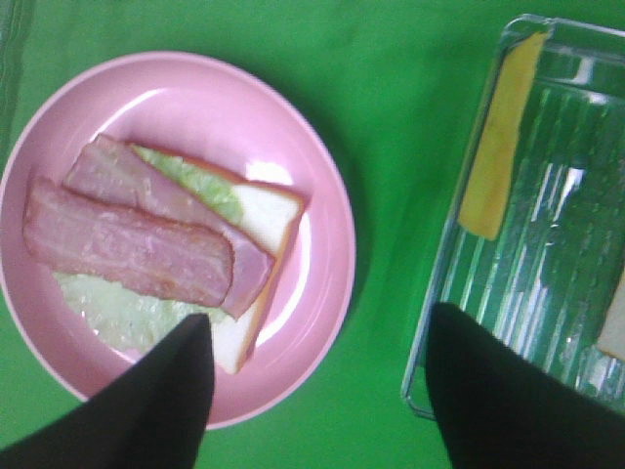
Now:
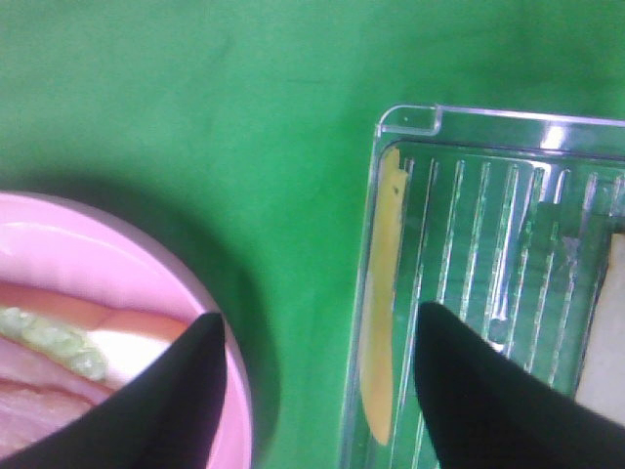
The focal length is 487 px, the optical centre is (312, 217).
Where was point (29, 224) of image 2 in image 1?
[191, 100]
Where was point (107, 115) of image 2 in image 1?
[266, 22]
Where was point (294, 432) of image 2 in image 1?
[376, 306]
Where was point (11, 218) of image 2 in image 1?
[177, 93]
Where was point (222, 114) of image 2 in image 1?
[358, 30]
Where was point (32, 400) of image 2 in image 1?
[181, 233]
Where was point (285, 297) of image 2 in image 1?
[386, 187]
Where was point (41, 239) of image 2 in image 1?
[197, 115]
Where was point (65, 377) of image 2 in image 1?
[211, 218]
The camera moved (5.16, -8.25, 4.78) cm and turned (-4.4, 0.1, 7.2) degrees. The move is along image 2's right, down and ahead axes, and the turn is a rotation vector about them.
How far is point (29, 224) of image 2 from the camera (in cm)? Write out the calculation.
Match in image 1: (191, 100)
Lens distortion: small
Without the rotation = (191, 100) rotated by (4.4, -0.1, -7.2) degrees = (171, 76)
Disparity in y = 76 − 224 = -148 px
Pixels from centre = 76 − 217 = -141 px
Depth = (focal length × move down − pixels from centre × move ahead) / disparity = (487 × (-8.25) − (-141) × 4.78) / (-148) = (-4017.75 − (-673.98)) / (-148) = -3343.77 / (-148) = 22.6 cm
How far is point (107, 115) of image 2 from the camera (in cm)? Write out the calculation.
Match in image 1: (266, 22)
Lens distortion: small
Without the rotation = (266, 22) rotated by (4.4, -0.1, -7.2) degrees = (236, -15)
Disparity in y = -15 − 115 = -130 px
Pixels from centre = -15 − 217 = -232 px
Depth = (focal length × move down − pixels from centre × move ahead) / disparity = (487 × (-8.25) − (-232) × 4.78) / (-130) = (-4017.75 − (-1108.96)) / (-130) = -2908.79 / (-130) = 22.4 cm
